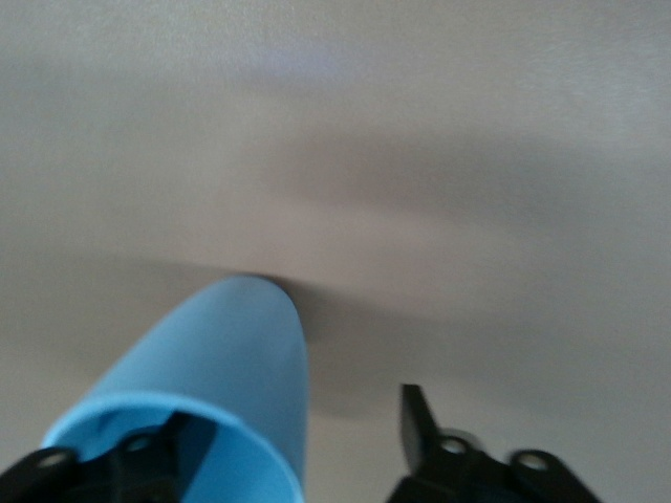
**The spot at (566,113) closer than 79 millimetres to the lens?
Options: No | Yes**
No

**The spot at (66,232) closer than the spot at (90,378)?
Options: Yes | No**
Yes

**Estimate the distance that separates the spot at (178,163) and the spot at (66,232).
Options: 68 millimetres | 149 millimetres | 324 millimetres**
68 millimetres

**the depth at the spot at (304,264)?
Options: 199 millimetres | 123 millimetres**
199 millimetres

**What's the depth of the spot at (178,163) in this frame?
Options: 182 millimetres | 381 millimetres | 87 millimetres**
182 millimetres

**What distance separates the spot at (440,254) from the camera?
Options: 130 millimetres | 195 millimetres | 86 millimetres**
195 millimetres

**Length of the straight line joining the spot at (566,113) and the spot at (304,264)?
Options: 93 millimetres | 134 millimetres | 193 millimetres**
134 millimetres

